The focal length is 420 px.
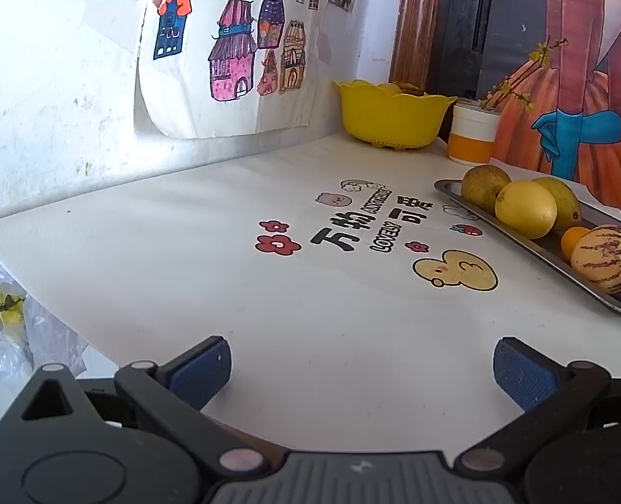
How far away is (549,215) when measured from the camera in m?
0.315

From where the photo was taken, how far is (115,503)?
4.8 centimetres

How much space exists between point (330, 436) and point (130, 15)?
0.308m

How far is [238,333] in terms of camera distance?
18.5 centimetres

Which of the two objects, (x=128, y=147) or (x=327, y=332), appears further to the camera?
(x=128, y=147)

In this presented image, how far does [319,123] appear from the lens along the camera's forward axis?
0.651 metres

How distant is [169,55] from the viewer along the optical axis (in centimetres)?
30.9

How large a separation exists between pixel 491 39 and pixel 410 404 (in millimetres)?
959

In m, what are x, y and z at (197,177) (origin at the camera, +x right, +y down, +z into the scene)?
(-0.102, -0.066, 0.356)

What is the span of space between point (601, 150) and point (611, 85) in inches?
6.87

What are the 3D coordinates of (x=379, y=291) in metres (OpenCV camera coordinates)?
(0.039, 0.023, 0.235)

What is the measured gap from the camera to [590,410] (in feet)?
0.220

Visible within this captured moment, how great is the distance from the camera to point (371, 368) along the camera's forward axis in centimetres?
17.3

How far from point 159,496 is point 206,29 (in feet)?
1.259

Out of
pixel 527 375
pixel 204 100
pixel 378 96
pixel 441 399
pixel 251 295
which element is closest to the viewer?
pixel 527 375

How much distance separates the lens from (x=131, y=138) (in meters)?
0.304

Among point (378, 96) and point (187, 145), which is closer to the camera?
point (187, 145)

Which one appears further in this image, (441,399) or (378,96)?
(378,96)

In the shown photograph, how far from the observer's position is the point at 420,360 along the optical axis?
0.590 feet

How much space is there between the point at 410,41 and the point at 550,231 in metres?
0.526

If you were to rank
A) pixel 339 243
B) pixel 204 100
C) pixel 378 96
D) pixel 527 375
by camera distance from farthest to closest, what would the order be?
pixel 378 96
pixel 204 100
pixel 339 243
pixel 527 375

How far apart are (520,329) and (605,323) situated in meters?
0.074

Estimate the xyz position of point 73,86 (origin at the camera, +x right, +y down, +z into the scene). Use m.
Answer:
(-0.168, -0.111, 0.235)
